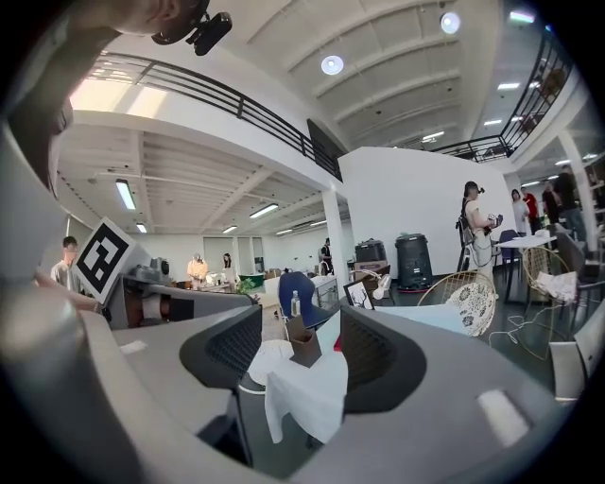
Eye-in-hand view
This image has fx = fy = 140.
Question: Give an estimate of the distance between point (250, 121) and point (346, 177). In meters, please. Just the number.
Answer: 2.795

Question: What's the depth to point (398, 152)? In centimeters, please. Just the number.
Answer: 275.4

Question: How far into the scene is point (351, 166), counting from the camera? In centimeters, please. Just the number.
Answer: 359.5

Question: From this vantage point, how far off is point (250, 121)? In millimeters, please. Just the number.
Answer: 1819

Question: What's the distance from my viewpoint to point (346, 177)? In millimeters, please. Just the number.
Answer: 3709

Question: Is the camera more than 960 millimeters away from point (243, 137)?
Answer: yes

